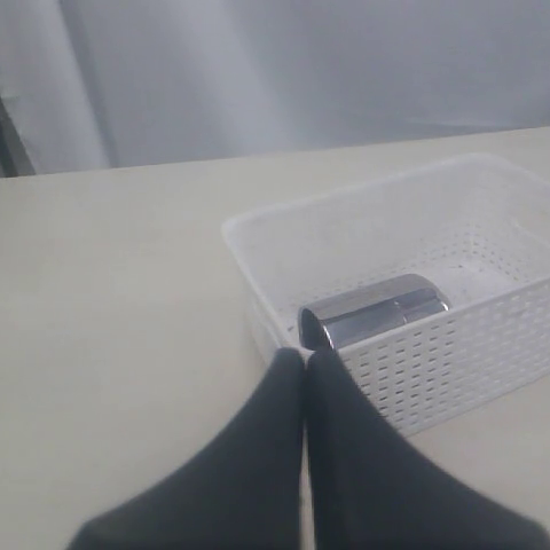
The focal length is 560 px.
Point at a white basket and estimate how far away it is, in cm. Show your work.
Position in the image: (524, 257)
Endpoints: (414, 170), (477, 404)
Span in pixels = √((477 − 414)² + (404 − 170)²) = 242 px
True span ≈ 16.9 cm
Depth = focal length × true span / span in pixels = 560 × 16.9 / 242 = 39.1 cm
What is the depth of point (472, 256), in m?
0.465
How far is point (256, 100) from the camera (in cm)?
74.3
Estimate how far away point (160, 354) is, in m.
0.396
